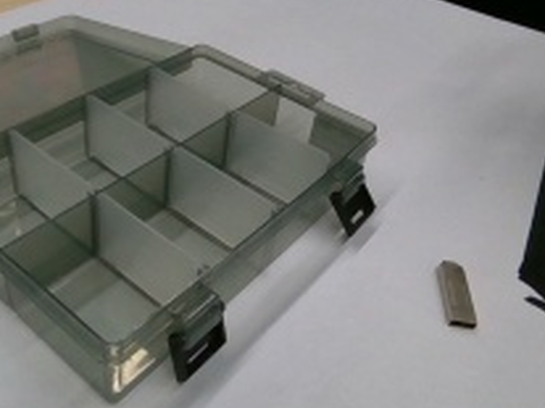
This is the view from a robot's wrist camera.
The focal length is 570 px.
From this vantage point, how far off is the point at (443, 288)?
29.0 cm
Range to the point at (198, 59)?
36.2 cm
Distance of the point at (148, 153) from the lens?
28.7 cm
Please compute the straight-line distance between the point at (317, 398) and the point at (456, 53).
37.1 cm
